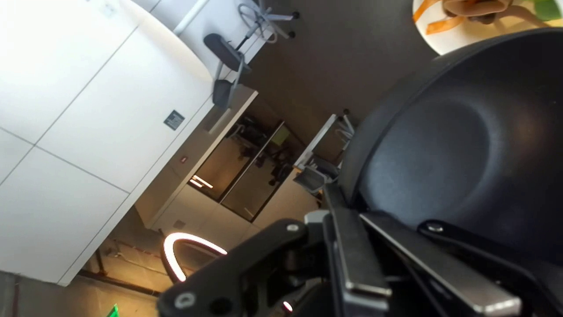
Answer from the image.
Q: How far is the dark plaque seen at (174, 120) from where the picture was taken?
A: Around 326.3 cm.
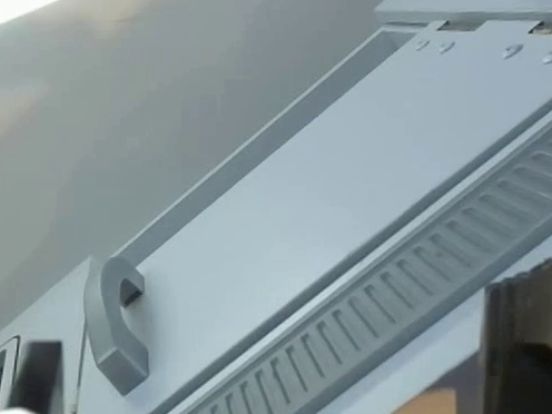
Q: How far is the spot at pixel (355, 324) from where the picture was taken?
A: Around 23.2 cm.
